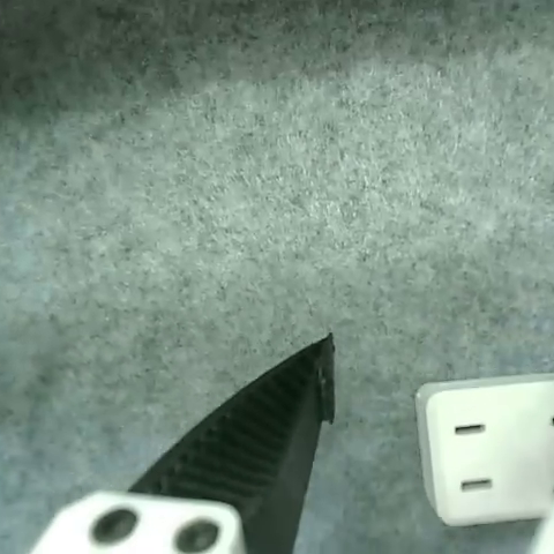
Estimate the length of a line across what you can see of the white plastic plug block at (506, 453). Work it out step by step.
Real span ≈ 3.1 cm
Edges: (501, 377), (512, 520)
Span in pixels = √((512 − 501)² + (520 − 377)²) = 143 px
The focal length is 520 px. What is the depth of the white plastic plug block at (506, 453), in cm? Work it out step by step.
Distance from the camera = focal length × real span / span in pixels = 520 × 3.1 / 143 = 11.3 cm
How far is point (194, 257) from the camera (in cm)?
14.7
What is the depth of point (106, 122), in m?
0.15
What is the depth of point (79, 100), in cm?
15.4
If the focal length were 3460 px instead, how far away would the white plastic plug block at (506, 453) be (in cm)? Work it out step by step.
Distance from the camera = focal length × real span / span in pixels = 3460 × 3.1 / 143 = 75.0 cm
